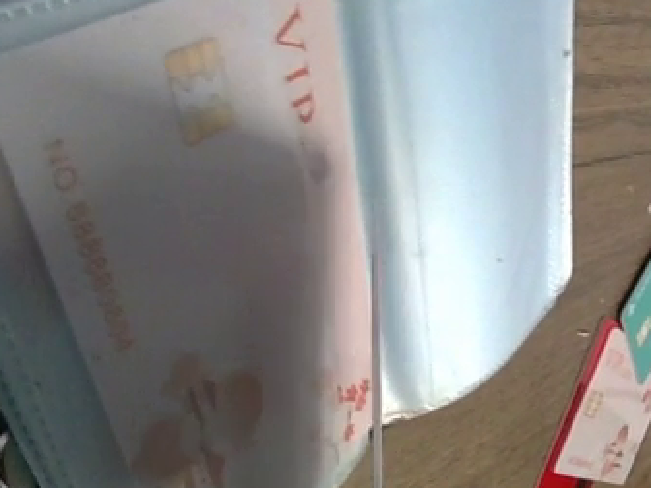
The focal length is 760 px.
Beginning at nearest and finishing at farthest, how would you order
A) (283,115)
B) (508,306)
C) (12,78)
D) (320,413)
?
(12,78) → (283,115) → (320,413) → (508,306)

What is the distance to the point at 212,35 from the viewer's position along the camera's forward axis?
0.312 feet

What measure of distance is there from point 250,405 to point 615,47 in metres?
0.145

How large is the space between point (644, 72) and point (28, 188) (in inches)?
7.45

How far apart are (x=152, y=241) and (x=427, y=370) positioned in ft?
0.247

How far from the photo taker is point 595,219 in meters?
0.221

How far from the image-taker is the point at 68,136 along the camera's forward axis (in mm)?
83

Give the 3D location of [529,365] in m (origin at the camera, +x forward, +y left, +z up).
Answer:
(0.215, -0.059, -0.035)

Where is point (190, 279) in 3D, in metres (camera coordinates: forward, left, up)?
(0.100, 0.017, -0.005)

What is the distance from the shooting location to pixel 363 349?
137mm

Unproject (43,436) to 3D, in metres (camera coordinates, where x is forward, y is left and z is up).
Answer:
(0.088, 0.033, -0.022)

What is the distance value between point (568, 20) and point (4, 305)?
0.412 feet

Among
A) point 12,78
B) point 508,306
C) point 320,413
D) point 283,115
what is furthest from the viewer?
point 508,306

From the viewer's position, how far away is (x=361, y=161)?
0.406 feet

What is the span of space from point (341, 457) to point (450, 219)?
4.9 centimetres

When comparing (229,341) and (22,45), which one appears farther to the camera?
(229,341)

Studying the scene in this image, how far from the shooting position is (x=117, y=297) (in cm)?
9.1

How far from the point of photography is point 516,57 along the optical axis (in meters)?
0.146

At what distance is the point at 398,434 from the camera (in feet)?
0.571

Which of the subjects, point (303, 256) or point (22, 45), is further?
point (303, 256)

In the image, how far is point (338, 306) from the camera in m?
0.127

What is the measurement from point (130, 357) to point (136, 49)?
0.119 feet
